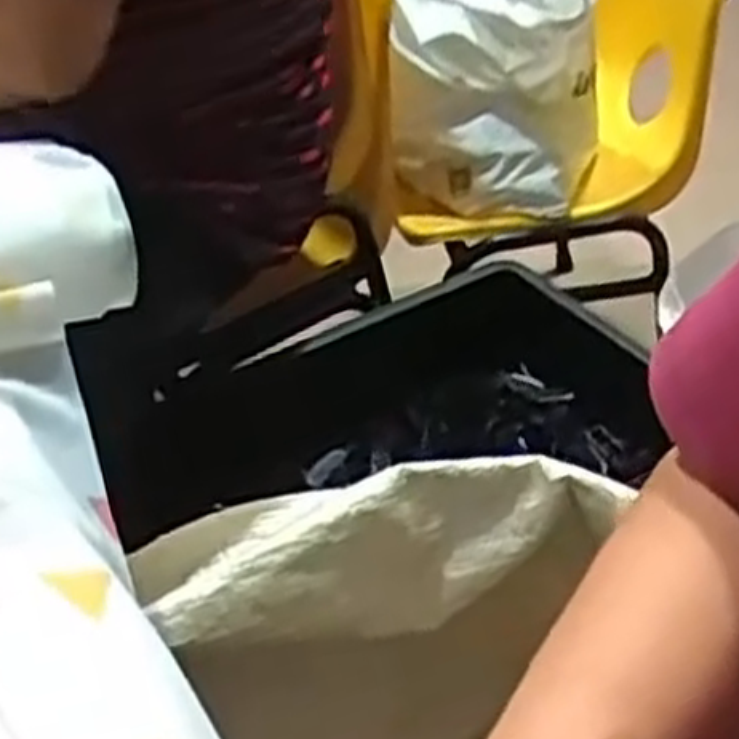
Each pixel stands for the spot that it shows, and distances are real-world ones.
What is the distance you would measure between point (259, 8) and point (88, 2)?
0.559 ft

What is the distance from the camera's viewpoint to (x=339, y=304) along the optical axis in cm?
112.4

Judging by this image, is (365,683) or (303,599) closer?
(303,599)

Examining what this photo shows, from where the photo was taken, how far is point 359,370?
112.1cm

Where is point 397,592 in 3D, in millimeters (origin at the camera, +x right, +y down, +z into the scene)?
(15, 121, 643)

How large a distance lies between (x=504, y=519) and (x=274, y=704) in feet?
0.845

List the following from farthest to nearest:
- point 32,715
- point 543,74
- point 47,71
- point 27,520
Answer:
point 543,74 → point 47,71 → point 27,520 → point 32,715

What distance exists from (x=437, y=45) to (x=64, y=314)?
0.630 meters

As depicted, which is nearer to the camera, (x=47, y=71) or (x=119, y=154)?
(x=47, y=71)

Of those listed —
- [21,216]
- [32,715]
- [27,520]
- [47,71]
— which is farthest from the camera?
[47,71]

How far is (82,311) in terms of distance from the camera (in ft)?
2.074

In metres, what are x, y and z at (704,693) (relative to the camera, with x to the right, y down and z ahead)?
(0.089, 0.086, 0.308)

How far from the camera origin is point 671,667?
0.304m

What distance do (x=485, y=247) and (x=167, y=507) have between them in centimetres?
39.8

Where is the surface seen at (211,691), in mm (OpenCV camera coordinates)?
(-100, 206, 766)

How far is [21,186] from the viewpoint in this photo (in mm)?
631

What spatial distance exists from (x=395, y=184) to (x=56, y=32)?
1.574 ft

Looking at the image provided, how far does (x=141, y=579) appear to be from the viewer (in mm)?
650

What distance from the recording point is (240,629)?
0.627 meters

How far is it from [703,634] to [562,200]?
0.954 m

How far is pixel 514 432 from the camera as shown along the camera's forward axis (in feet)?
3.539

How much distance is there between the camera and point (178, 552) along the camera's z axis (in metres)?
0.660
